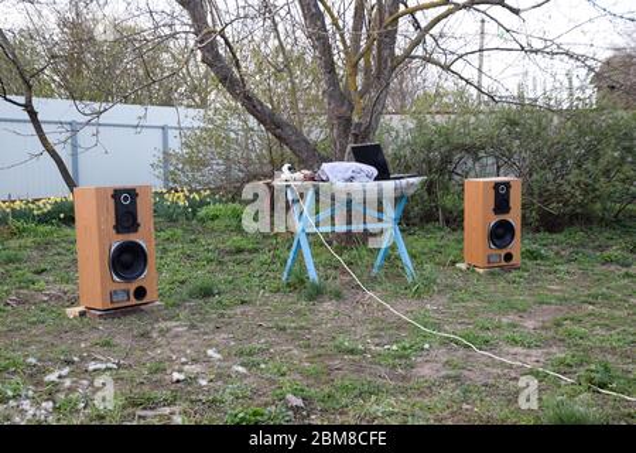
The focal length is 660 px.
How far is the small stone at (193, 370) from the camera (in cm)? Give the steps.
Edges: (183, 369), (202, 369)
Physical span ≈ 10.3 cm
Apparent span = 202 - 183 = 19 px
Distance = focal length · physical span / apparent span = 660 · 10.3 / 19 = 357.8 cm
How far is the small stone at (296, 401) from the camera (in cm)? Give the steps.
Edges: (285, 399), (304, 403)
Physical span ≈ 8.8 cm
Apparent span = √((304 - 285)² + (403 - 399)²) = 19 px
Distance = focal length · physical span / apparent span = 660 · 8.8 / 19 = 305.7 cm
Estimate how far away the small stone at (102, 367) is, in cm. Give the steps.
Edges: (86, 368), (117, 365)
Physical span ≈ 17.2 cm
Apparent span = √((117 - 86)² + (368 - 365)²) = 31 px
Distance = focal length · physical span / apparent span = 660 · 17.2 / 31 = 366.2 cm
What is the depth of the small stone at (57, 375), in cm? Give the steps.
Edges: (44, 381), (69, 367)
Physical span ≈ 14.9 cm
Apparent span = √((69 - 44)² + (381 - 367)²) = 29 px
Distance = focal length · physical span / apparent span = 660 · 14.9 / 29 = 339.1 cm
